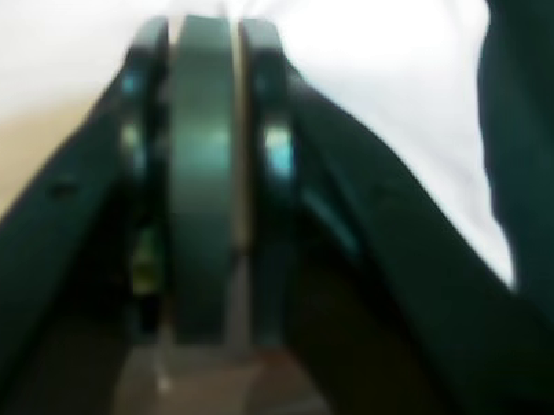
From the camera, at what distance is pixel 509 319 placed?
0.225 feet

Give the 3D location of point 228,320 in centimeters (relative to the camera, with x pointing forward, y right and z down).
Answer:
(9.8, -0.6, 1.4)

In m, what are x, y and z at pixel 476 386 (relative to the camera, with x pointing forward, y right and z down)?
(0.061, 0.015, 0.014)

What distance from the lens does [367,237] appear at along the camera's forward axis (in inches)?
3.02

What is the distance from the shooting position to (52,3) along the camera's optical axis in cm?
15.2

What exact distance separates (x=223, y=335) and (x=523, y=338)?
0.141 feet

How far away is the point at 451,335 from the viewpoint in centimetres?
6.6

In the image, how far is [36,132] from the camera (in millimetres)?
141

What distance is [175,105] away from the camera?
0.301 feet

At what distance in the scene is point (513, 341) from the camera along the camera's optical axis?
0.066 meters

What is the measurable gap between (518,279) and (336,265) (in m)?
0.104

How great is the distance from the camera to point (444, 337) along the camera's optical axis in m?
0.066

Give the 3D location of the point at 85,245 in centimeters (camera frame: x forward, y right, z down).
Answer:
(7.6, -1.9, 0.4)

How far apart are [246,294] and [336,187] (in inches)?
0.86

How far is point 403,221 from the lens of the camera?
79mm
